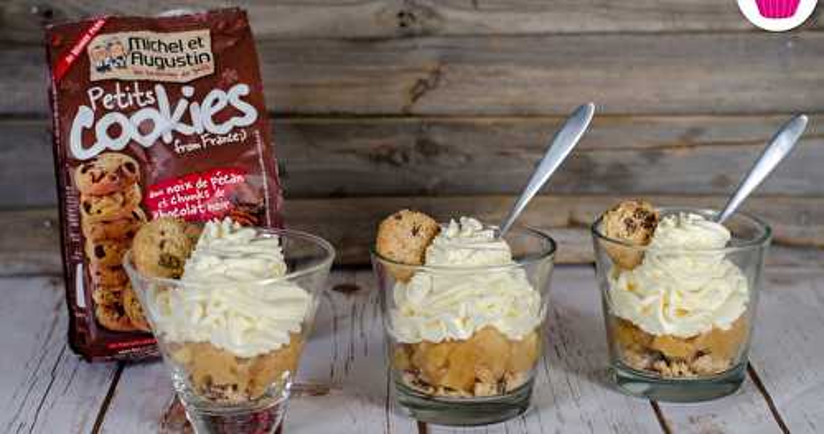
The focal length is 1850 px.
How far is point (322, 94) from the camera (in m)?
1.133
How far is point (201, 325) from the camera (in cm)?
88.1
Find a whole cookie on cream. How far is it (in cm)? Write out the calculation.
Location: (630, 230)
Endpoints: (618, 264), (638, 200)
Size in pixels = sqrt((638 - 618)^2 + (264 - 200)^2) = 67 px
True size: about 3.4 cm
Distance from the camera = focal length * true size / size in pixels = 1850 * 3.4 / 67 = 93.9 cm
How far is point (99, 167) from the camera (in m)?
0.979
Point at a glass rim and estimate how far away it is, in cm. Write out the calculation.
Location: (257, 281)
Endpoints: (127, 273), (333, 250)
Size in pixels = sqrt((333 - 127)^2 + (273 - 250)^2) = 207 px
True size: about 10.2 cm
Distance from the camera = focal length * true size / size in pixels = 1850 * 10.2 / 207 = 91.2 cm
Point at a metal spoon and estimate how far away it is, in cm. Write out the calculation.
Location: (552, 159)
Endpoints: (498, 235), (592, 103)
Size in pixels = sqrt((592 - 498)^2 + (235 - 103)^2) = 162 px
True size: about 8.6 cm
Distance from the camera = focal length * true size / size in pixels = 1850 * 8.6 / 162 = 98.2 cm
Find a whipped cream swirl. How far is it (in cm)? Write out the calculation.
Location: (233, 294)
Endpoints: (157, 297), (307, 292)
Size in pixels = sqrt((307 - 157)^2 + (297 - 292)^2) = 150 px
True size: about 7.2 cm
Distance from the camera = focal length * true size / size in pixels = 1850 * 7.2 / 150 = 88.8 cm
